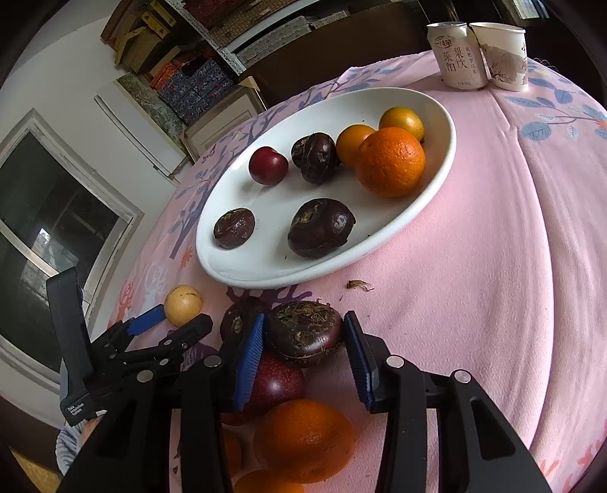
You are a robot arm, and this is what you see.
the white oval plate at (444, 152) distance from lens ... 0.109 m
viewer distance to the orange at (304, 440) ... 0.069 m
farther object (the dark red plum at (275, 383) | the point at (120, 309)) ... the point at (120, 309)
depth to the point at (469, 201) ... 0.120 m
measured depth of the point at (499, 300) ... 0.084 m
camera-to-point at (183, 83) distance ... 0.988 m
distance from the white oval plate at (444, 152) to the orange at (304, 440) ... 0.159 m
